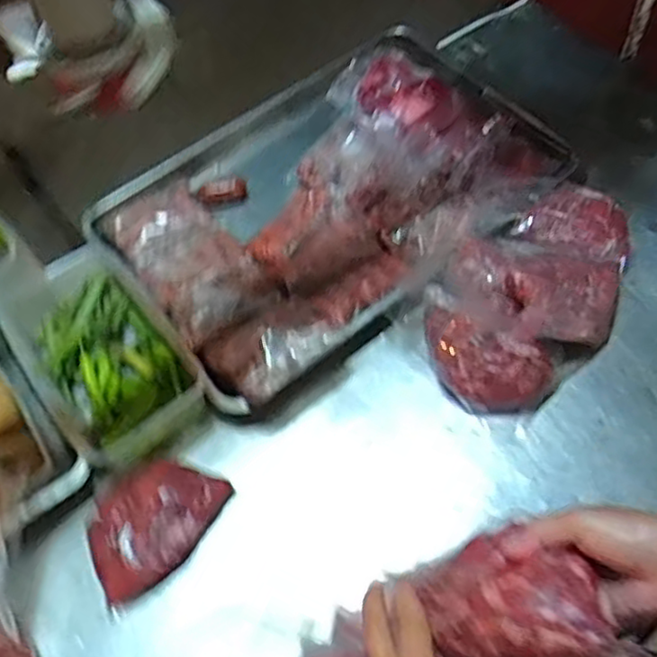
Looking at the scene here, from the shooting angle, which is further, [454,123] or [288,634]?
[454,123]

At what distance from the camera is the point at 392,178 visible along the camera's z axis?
89.7 cm

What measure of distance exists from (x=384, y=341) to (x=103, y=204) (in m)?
0.415

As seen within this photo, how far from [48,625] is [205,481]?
0.690ft

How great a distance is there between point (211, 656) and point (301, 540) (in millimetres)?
145

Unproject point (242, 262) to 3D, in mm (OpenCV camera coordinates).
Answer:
(-107, -82, 871)

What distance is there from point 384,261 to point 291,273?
0.116 meters

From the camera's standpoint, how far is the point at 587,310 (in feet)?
2.539

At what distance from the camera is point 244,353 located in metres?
0.768

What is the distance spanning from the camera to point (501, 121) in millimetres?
943

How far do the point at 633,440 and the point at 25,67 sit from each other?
0.692 metres

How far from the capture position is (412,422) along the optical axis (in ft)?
2.628

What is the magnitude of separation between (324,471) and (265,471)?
2.61 inches

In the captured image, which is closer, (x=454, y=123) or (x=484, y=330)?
(x=484, y=330)

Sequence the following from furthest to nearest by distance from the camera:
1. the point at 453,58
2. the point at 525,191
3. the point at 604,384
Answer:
the point at 453,58 > the point at 525,191 > the point at 604,384

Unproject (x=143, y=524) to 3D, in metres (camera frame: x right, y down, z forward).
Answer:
(-0.191, 0.202, 0.724)

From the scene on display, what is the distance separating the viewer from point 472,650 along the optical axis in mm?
462

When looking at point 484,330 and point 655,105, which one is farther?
point 655,105

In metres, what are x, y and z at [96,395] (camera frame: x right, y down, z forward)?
(-0.273, 0.079, 0.827)

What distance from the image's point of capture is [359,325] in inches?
31.83

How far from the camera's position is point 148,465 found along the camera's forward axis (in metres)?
0.770

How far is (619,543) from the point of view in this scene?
0.446m

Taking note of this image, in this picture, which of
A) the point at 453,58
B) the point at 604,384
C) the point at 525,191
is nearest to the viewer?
the point at 604,384
